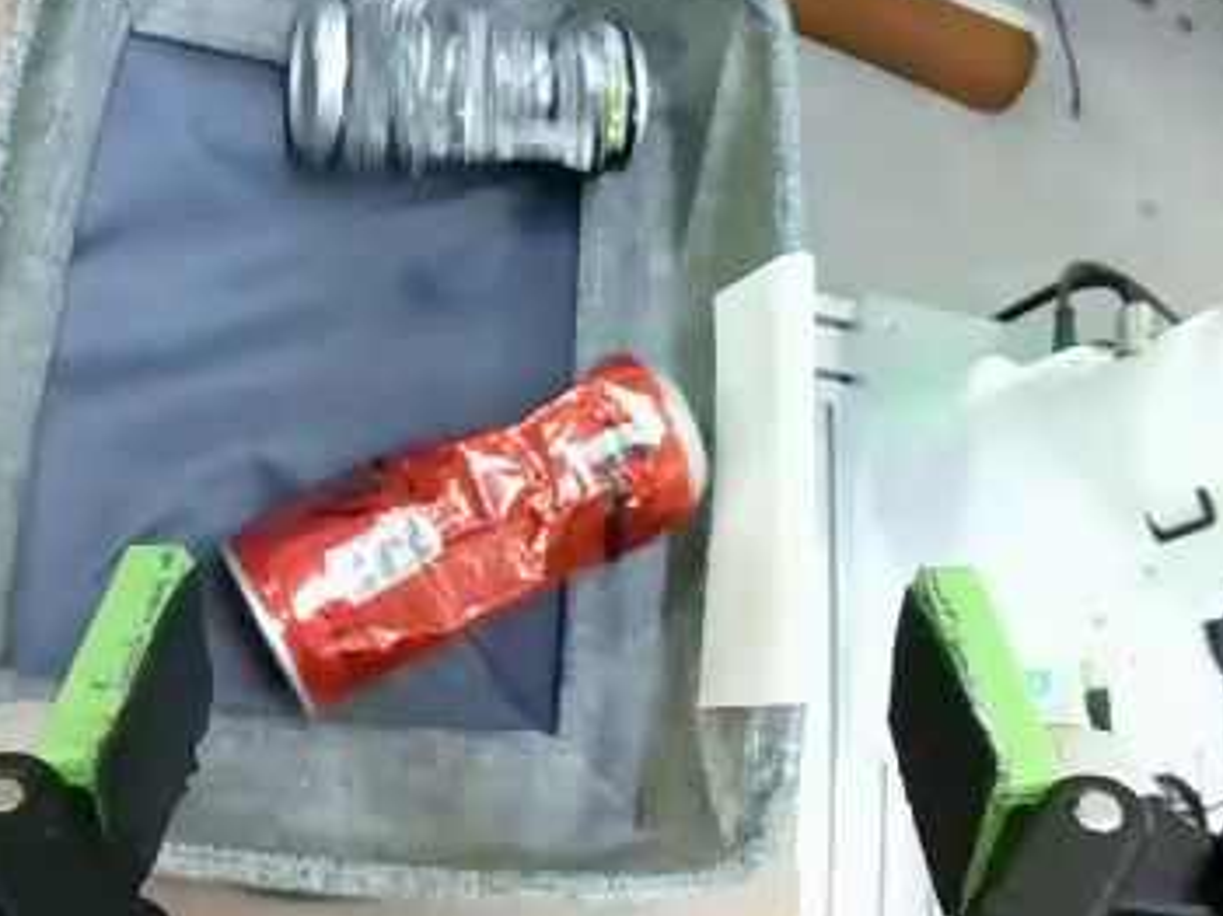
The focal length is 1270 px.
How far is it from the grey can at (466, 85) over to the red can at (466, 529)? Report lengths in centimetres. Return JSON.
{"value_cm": 15.8}
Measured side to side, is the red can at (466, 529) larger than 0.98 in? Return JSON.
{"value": true}
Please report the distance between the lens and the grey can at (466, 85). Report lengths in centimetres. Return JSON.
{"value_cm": 41.7}
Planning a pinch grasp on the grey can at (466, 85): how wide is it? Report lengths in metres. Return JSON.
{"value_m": 0.055}
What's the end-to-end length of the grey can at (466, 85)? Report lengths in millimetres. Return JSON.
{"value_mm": 125}
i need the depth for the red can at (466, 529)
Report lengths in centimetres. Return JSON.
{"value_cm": 32.6}
